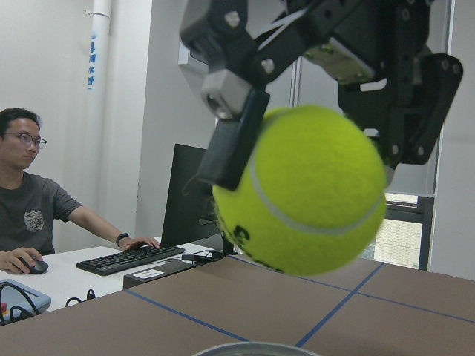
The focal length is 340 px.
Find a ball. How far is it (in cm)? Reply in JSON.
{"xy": [304, 211], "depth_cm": 11.0}
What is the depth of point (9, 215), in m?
1.40
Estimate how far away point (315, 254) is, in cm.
12.8
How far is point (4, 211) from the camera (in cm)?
138.7
